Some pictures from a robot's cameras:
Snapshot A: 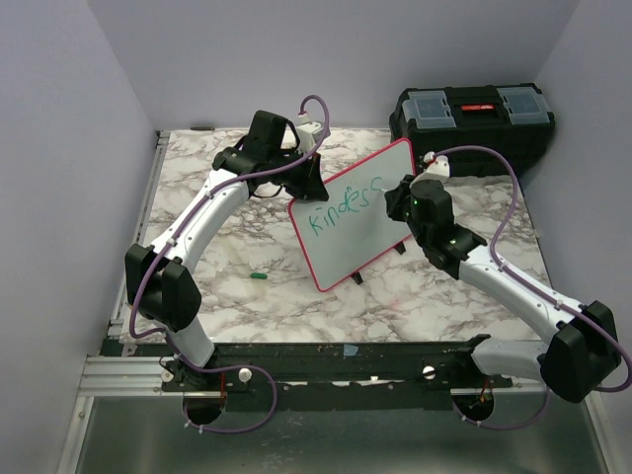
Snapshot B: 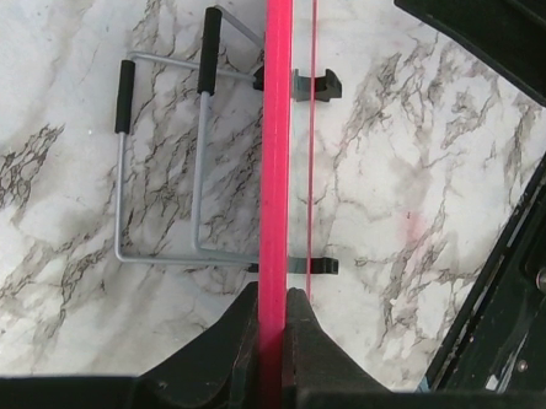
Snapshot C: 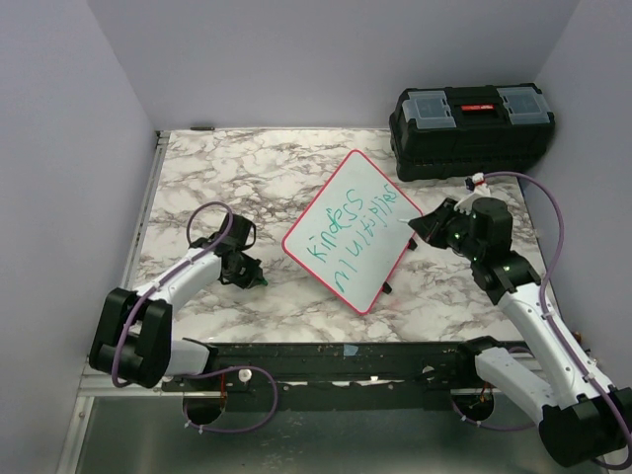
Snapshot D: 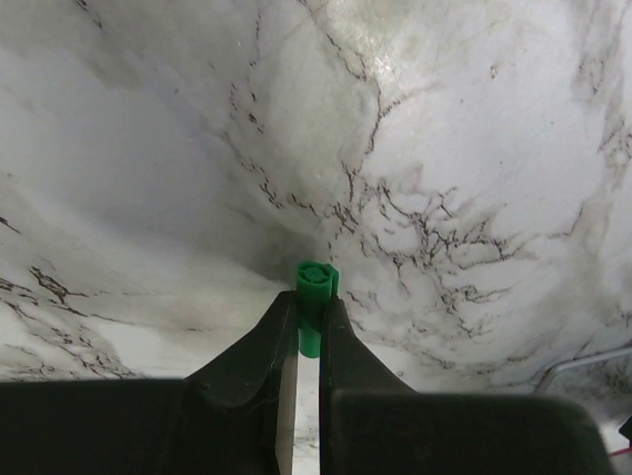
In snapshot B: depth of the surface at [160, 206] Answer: The range from the camera to the surface at [160, 206] is 36.3 centimeters.
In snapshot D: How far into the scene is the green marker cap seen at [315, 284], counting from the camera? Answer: Along the camera's viewing axis, the green marker cap seen at [315, 284] is 13.3 centimeters out.
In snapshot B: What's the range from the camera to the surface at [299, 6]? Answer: The surface at [299, 6] sits 42.7 centimeters from the camera.
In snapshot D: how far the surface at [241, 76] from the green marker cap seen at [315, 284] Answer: Measured point to point, the surface at [241, 76] and the green marker cap seen at [315, 284] are 6.2 centimeters apart.
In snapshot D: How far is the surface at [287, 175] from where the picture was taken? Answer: The camera's distance to the surface at [287, 175] comes out to 12.6 centimeters.
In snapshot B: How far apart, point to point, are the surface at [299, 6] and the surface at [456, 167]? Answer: The distance from the surface at [299, 6] to the surface at [456, 167] is 21.7 centimeters.
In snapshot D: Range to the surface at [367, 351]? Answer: The camera's distance to the surface at [367, 351] comes out to 9.6 centimeters.
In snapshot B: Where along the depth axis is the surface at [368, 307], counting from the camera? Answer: In camera coordinates, the surface at [368, 307] has a depth of 42.7 centimeters.
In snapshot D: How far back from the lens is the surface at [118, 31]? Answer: The range from the camera to the surface at [118, 31] is 9.3 centimeters.
